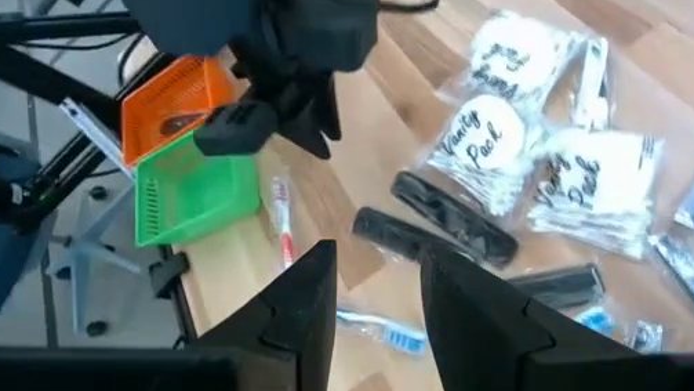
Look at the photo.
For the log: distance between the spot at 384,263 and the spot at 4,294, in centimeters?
about 151.3 cm
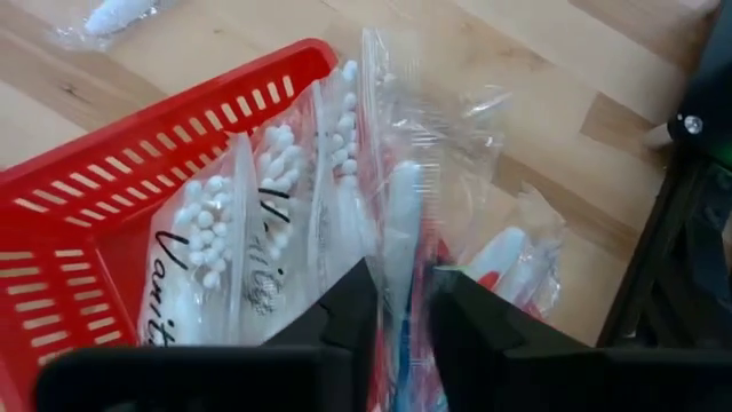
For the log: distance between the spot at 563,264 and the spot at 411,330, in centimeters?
about 14.1 cm
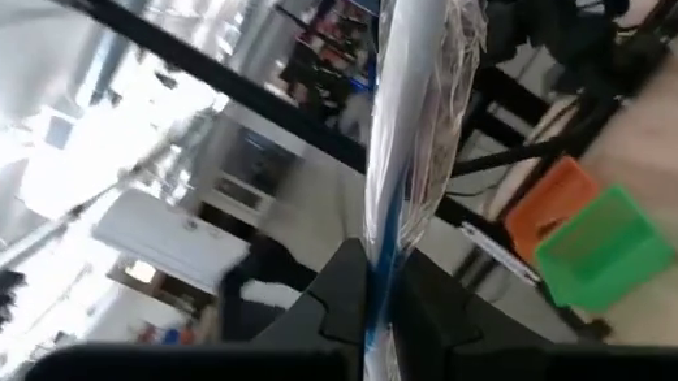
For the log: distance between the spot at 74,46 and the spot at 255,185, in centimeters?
about 235.2 cm
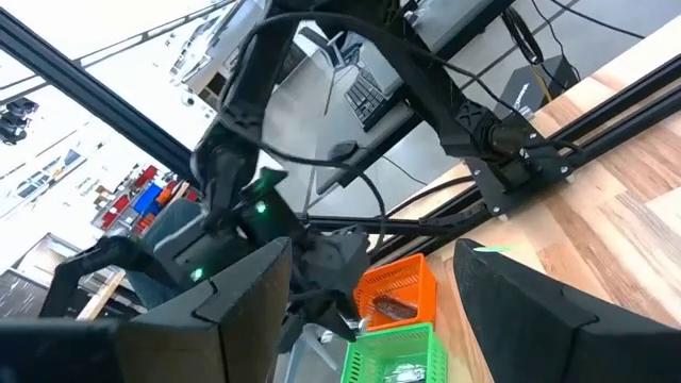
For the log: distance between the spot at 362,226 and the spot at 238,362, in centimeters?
about 52.1 cm
